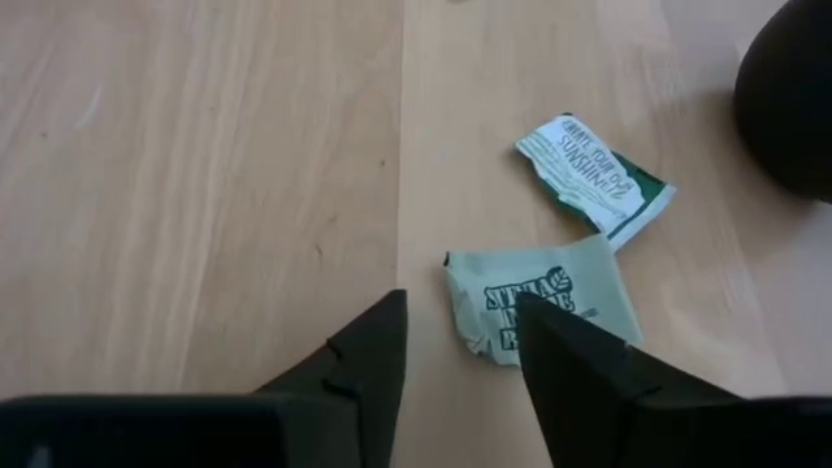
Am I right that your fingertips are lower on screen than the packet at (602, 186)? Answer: Yes.
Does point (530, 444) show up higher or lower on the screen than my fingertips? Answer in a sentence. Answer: Point (530, 444) is lower in the picture.
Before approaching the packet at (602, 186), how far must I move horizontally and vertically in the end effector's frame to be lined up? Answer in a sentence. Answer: Move 2.1 inches to the right and 0.8 inches up.
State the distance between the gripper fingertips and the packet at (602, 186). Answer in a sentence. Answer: It measures 2.8 inches.
